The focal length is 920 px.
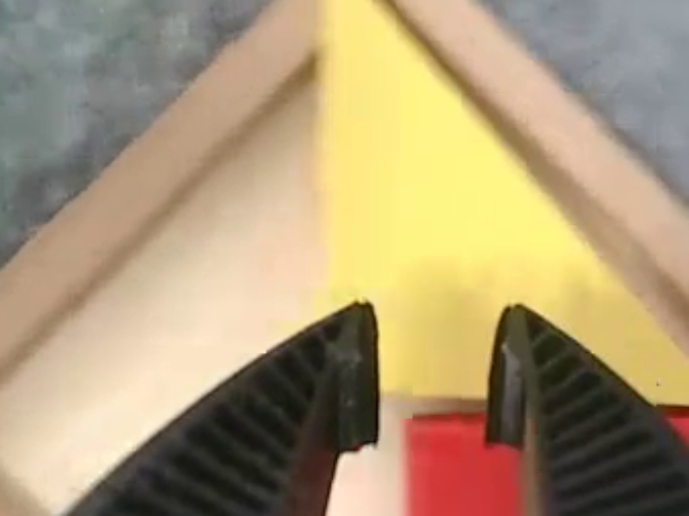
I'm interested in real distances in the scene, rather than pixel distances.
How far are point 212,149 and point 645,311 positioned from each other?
7.8cm

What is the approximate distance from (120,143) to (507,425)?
0.081 metres

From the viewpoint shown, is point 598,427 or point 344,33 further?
point 344,33

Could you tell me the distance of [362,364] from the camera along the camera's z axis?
0.115m

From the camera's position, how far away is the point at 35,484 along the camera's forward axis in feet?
0.528

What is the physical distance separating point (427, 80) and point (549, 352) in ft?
0.182

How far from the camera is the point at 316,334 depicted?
11.7 cm

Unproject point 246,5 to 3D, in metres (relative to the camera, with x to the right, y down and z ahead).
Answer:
(-0.017, -0.043, 0.157)

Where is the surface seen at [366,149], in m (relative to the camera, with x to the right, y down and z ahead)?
(0.004, -0.018, 0.153)

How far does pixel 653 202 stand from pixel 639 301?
1.7cm

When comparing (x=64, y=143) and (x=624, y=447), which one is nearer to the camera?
(x=624, y=447)

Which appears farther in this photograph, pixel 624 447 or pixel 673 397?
pixel 673 397

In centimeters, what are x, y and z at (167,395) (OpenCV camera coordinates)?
(-2.9, 2.3, 16.0)

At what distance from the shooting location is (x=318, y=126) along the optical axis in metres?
0.158

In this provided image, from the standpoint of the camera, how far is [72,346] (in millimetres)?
159

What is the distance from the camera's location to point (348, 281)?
0.155 metres

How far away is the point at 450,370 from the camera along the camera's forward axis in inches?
6.11

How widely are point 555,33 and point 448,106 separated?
26mm

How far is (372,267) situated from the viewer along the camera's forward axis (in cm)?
15.5

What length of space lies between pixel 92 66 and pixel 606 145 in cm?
8.8

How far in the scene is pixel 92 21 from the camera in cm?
15.7
